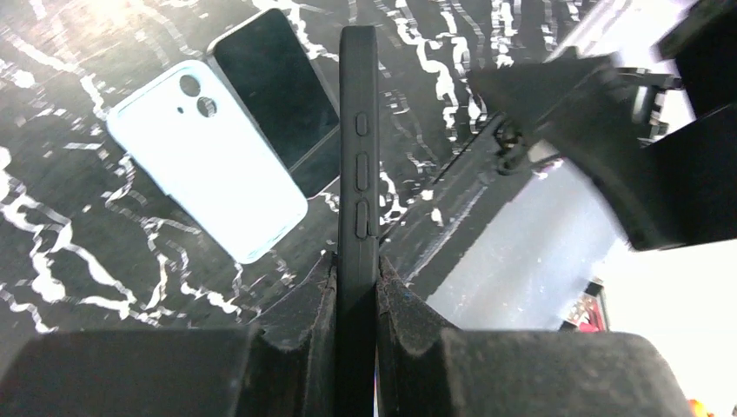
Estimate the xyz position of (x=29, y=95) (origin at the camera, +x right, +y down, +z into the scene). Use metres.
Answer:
(-0.195, -0.068, 0.218)

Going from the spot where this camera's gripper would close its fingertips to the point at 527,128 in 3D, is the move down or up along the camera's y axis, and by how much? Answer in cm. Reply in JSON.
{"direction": "up", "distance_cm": 5.8}

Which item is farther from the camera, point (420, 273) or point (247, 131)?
point (420, 273)

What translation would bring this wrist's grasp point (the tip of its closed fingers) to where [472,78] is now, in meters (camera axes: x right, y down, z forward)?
(0.057, -0.083, 0.035)

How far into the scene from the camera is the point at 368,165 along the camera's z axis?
11.1cm

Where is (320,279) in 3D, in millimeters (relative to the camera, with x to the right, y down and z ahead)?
(-12, 19, 108)

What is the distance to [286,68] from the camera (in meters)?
0.30

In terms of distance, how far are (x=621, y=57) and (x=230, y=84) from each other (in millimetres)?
663

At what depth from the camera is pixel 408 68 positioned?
37.3cm

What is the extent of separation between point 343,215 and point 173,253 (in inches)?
8.91

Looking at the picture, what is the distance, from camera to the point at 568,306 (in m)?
0.75

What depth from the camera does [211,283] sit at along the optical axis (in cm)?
30.9

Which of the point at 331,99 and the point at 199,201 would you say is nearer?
the point at 199,201

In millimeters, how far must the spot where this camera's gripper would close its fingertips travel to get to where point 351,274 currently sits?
41

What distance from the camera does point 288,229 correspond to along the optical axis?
33.1cm

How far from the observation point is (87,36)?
226mm

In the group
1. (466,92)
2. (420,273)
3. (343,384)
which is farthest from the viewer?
(420,273)

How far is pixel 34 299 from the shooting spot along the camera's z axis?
242mm

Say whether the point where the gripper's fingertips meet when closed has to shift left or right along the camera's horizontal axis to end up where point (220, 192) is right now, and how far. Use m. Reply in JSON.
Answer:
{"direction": "left", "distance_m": 0.107}

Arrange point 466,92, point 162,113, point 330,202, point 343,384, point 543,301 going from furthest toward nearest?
point 543,301
point 466,92
point 330,202
point 162,113
point 343,384

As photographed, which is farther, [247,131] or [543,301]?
[543,301]

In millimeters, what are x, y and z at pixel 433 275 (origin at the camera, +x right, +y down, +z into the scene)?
(90, 80, 474)

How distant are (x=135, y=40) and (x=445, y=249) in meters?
0.38

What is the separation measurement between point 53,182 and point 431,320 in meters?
0.26

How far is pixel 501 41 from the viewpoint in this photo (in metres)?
0.44

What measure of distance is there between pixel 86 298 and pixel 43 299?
0.075 feet

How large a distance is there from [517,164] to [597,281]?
467 mm
